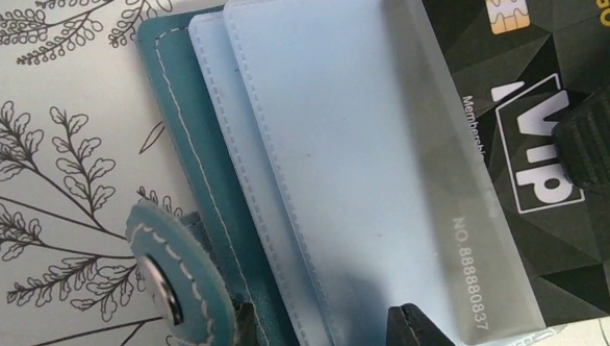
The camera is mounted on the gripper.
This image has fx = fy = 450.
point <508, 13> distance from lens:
10.2 cm
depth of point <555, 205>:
10.2 cm
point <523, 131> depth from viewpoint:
10.3 cm
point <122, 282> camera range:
9.4 cm
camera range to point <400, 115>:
10.4 cm
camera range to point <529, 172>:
10.3 cm
